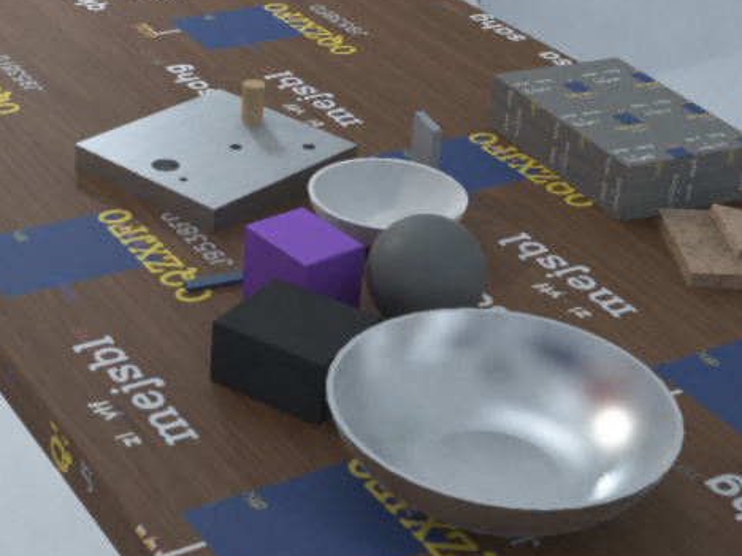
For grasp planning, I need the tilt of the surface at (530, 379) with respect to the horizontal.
45 deg
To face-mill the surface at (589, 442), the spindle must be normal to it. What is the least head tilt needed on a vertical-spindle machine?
33 deg
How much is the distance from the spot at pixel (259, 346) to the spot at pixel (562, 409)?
15.6 cm
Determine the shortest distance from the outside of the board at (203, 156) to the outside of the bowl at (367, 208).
2.2 cm
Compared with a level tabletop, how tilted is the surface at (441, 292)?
78 deg
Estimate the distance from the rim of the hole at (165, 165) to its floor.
0.5 cm
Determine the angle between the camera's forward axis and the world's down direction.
61 deg
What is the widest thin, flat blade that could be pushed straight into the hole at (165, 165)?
1.9 cm
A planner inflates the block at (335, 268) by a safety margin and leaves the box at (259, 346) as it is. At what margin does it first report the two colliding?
0.6 cm
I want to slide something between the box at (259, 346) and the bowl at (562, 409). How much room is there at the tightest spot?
0.8 cm
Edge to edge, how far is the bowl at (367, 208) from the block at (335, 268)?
3.5 cm
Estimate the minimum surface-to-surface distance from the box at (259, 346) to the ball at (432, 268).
2.8 cm
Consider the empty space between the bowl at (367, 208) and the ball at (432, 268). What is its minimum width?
2.9 cm
